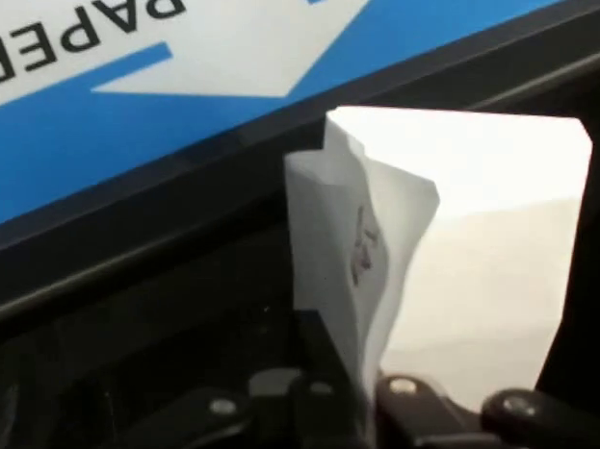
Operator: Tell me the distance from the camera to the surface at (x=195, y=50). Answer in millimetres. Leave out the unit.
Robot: 207
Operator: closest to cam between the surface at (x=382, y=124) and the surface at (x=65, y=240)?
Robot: surface at (x=382, y=124)
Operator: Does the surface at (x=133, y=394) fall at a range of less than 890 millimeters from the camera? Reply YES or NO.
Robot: YES
